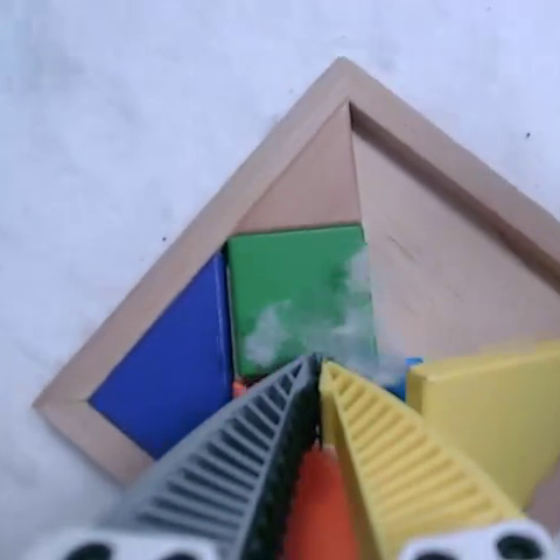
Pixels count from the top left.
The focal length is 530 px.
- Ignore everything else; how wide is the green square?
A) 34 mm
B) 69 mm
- A) 34 mm
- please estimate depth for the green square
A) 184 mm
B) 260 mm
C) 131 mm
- C) 131 mm
